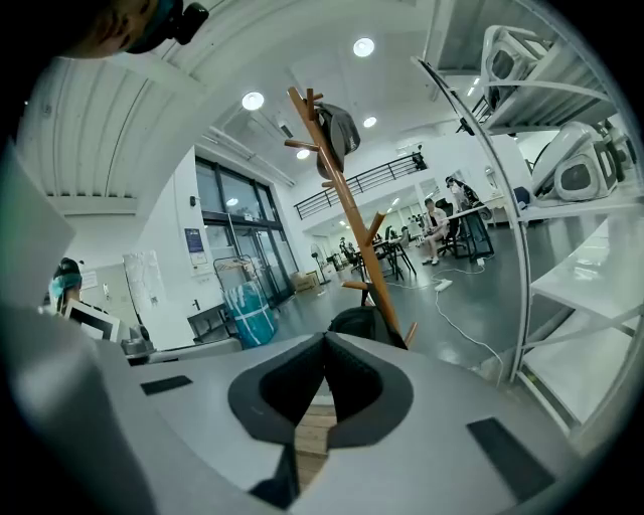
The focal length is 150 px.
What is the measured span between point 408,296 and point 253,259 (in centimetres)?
360.5

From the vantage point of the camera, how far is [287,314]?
3.040m

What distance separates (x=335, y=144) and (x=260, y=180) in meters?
5.606

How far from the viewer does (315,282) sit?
4681 millimetres

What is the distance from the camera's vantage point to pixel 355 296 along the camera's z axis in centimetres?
272.4

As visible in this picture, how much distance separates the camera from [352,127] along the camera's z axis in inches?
12.97

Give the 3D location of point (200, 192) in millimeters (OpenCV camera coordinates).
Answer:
(-2892, -1500, 2769)

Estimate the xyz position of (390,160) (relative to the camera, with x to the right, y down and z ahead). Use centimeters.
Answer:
(260.2, -386.3, 516.6)

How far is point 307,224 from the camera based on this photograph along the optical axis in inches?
242.30

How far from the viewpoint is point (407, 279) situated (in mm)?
2406

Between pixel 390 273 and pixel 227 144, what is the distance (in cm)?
523.5

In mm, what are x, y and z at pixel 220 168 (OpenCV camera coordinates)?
(-2967, -2520, 3429)

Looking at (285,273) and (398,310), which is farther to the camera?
(285,273)

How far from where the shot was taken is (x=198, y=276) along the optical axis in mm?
2088

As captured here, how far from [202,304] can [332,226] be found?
5146 millimetres

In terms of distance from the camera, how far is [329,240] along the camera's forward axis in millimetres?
6300

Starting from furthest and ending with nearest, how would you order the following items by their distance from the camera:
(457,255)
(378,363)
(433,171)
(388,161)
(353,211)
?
(388,161) > (433,171) > (457,255) > (353,211) > (378,363)

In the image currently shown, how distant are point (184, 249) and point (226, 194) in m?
2.231

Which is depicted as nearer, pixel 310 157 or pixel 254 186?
pixel 254 186

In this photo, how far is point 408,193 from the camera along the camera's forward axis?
5.136 meters

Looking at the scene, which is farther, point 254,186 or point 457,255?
point 254,186

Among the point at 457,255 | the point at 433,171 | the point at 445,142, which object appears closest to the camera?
the point at 457,255

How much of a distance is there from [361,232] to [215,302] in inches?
113.56
